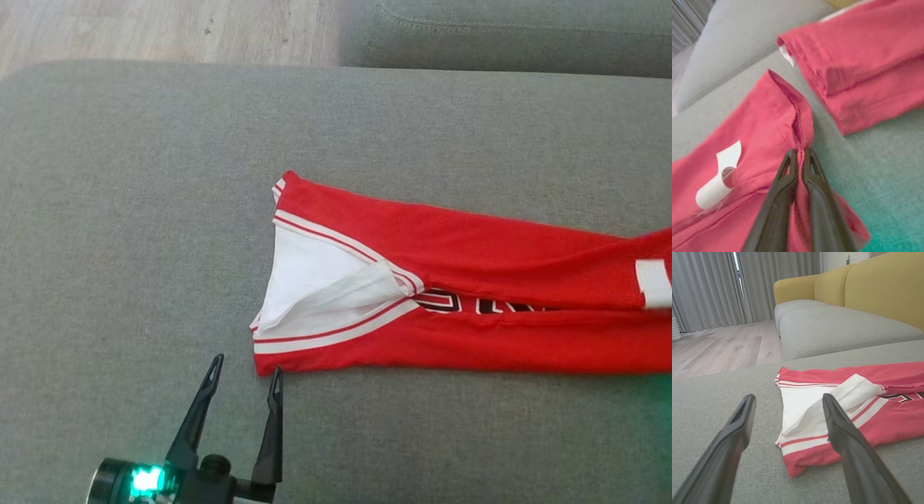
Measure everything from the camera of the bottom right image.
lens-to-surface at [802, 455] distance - 0.17m
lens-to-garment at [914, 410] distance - 0.22m
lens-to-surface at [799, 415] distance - 0.22m
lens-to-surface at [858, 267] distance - 1.30m
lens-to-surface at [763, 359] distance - 1.55m
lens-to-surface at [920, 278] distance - 0.74m
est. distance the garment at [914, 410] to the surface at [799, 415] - 0.15m
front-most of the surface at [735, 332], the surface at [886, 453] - The surface at [886, 453]
